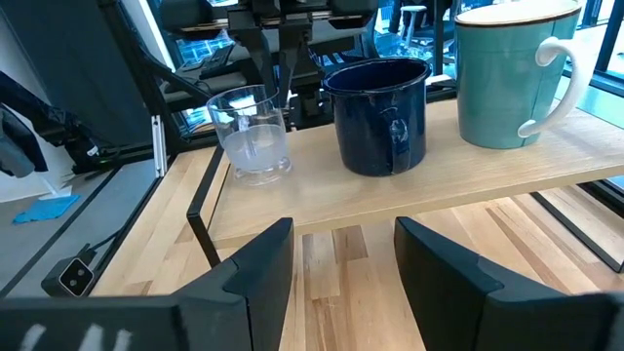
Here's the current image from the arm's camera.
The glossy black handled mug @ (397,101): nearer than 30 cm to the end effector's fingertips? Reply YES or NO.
YES
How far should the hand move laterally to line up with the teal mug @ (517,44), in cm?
14.9 cm right
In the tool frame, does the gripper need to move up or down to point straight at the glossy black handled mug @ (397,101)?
up
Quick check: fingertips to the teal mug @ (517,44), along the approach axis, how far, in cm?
17.6 cm
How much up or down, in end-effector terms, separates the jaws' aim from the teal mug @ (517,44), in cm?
6.7 cm up
